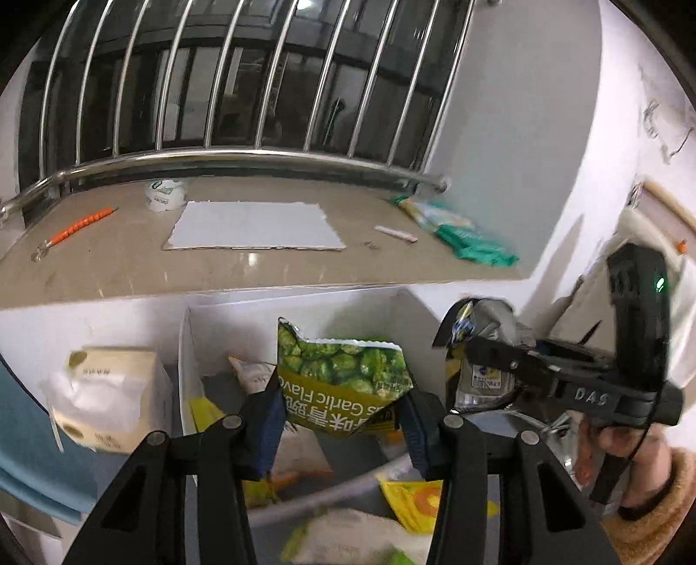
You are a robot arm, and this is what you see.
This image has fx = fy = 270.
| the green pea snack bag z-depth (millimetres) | 93 |
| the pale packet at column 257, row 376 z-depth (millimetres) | 276 |
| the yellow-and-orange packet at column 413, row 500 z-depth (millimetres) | 219 |
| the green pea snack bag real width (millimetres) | 47 |
